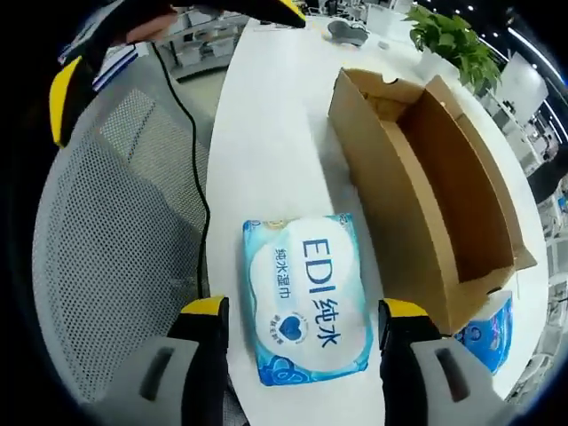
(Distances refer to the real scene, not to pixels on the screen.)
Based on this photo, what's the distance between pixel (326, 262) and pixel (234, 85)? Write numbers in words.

thirty-six centimetres

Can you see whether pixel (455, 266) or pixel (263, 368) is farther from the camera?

pixel (455, 266)

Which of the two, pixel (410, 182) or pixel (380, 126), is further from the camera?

pixel (380, 126)

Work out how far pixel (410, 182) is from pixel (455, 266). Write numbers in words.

eighteen centimetres

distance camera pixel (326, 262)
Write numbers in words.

twelve centimetres

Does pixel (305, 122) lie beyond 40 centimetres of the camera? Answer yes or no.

no

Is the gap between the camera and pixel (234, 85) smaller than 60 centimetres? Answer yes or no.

yes

